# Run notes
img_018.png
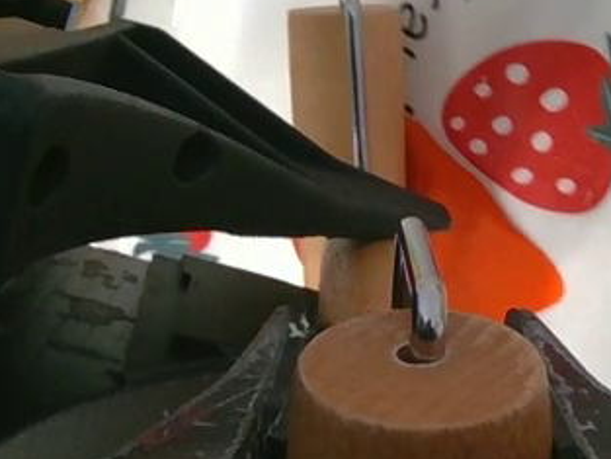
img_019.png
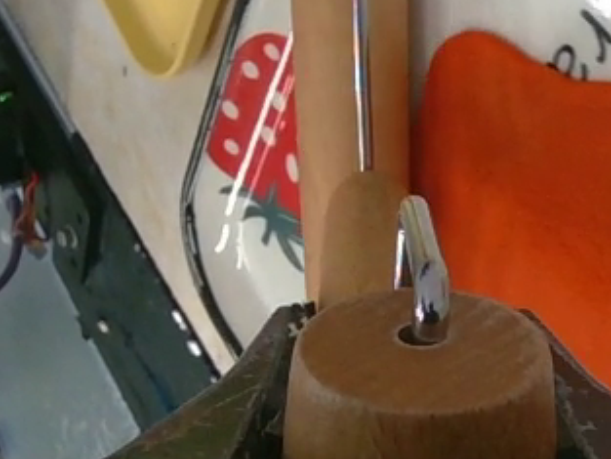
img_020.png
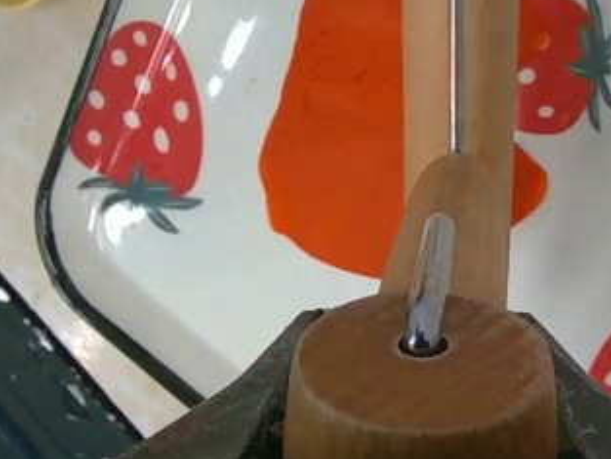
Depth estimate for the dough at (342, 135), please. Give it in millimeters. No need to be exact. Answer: ~316 mm.
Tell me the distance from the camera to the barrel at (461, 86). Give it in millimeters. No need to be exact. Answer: ~206 mm.
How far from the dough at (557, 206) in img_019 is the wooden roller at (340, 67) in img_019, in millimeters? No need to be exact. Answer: ~65 mm.
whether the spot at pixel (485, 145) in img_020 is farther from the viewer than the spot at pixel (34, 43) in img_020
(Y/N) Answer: N.
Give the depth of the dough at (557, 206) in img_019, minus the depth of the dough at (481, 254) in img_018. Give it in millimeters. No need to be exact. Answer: -45 mm.
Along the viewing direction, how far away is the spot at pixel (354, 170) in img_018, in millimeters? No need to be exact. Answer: ~181 mm.
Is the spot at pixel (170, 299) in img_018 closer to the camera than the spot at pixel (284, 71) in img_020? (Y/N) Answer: Y.
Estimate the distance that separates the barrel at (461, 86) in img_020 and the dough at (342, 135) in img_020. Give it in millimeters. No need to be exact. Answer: ~113 mm.
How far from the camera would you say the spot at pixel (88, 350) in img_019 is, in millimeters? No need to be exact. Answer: ~554 mm.
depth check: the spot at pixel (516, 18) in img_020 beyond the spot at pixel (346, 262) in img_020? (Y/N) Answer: N.
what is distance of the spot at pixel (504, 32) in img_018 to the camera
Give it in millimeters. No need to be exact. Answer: ~216 mm.
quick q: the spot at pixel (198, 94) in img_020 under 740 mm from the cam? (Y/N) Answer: Y.
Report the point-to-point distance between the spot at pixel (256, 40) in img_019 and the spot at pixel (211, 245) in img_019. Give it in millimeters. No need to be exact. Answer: ~105 mm.
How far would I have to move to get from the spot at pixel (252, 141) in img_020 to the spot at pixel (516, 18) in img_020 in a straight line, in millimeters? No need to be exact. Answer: ~150 mm.
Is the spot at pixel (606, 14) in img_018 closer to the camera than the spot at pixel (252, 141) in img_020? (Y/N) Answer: Y.
